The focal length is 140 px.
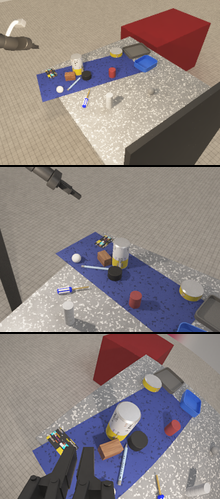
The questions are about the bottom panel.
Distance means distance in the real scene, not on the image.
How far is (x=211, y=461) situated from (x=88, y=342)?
8.253 ft

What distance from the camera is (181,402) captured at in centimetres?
60.1

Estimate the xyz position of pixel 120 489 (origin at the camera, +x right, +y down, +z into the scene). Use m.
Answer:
(0.030, 0.200, 0.355)

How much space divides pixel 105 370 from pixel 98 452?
132.0cm

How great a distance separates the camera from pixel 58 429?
0.40 metres

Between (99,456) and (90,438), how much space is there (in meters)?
0.06

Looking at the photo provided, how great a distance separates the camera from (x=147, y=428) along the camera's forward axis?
1.595ft

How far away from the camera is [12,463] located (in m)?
1.03

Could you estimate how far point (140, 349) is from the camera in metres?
1.29

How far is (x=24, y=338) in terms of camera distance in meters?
2.02

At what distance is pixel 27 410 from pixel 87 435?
1.24 meters

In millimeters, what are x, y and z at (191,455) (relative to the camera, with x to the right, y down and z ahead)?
(315, 150, 475)

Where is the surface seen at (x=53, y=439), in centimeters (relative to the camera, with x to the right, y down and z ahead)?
(-16.1, 6.6, 38.2)

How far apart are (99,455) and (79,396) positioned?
51.20 inches

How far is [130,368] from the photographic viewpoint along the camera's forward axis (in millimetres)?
651

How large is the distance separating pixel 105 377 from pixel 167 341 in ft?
3.37

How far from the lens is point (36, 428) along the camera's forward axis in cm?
127.4

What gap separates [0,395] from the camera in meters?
1.34
